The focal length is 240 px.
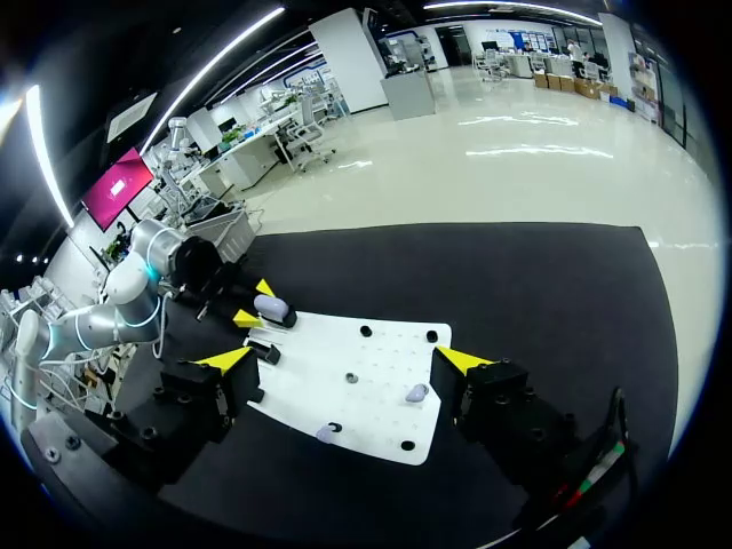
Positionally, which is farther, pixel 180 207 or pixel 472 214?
pixel 180 207

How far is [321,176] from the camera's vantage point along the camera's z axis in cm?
266.4

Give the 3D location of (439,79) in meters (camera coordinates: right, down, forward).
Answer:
(2.014, -4.332, 4.060)

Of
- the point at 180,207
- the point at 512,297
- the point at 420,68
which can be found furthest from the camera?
the point at 420,68

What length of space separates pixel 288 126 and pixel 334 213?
80.15 inches

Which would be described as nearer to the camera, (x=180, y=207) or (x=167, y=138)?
(x=180, y=207)

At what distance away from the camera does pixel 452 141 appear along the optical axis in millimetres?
2210

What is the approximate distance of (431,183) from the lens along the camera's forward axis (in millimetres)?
1804

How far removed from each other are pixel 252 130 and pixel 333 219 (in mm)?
2715

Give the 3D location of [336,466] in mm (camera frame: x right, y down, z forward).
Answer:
(-16, 209, 190)

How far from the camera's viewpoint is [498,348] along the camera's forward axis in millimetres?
217

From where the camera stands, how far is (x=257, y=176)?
352.7cm

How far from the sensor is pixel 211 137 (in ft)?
14.36

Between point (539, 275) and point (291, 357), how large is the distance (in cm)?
34.8

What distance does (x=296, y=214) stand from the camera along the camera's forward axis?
2247mm

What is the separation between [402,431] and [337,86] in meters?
5.35

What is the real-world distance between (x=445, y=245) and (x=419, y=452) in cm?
27.7

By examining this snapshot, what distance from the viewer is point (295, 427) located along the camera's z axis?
0.23 meters

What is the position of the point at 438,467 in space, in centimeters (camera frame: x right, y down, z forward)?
(8.2, 19.0, 16.0)

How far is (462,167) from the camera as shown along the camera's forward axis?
180.7 cm

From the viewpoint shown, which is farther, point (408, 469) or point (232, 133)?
point (232, 133)

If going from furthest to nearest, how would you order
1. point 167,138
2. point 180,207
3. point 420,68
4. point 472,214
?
point 167,138
point 420,68
point 180,207
point 472,214

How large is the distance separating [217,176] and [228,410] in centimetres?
457.2
